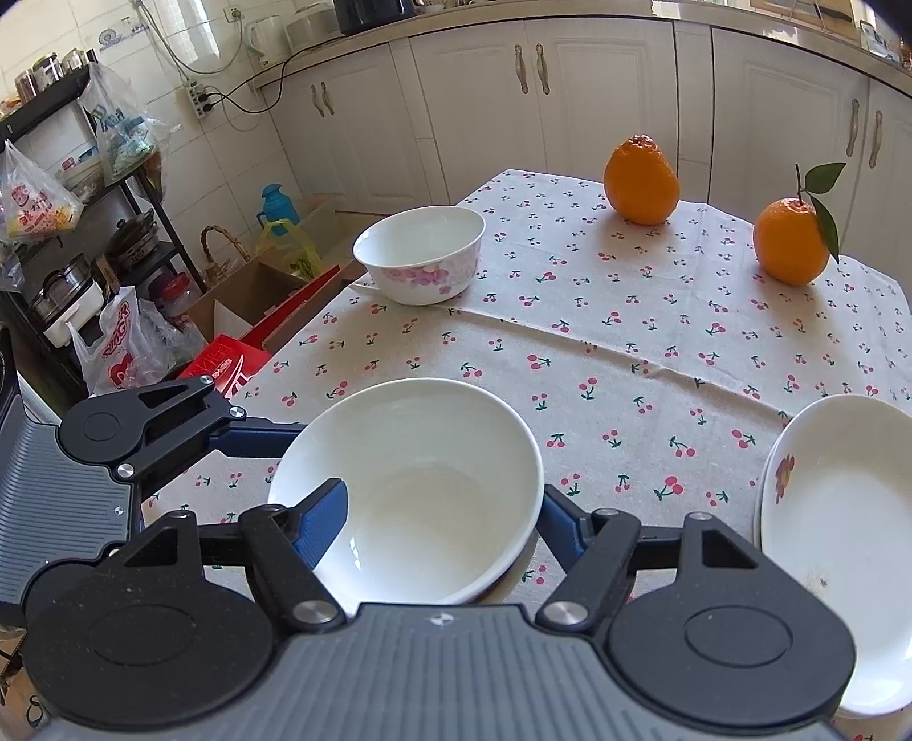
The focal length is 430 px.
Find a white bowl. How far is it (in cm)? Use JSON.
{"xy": [406, 243], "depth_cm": 37.6}
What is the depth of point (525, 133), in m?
1.002
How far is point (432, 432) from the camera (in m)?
0.173
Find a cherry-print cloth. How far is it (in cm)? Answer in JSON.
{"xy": [654, 361], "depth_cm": 26.6}
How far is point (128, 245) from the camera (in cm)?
109.0
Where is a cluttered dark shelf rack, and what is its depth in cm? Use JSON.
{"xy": [163, 256], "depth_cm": 113.9}
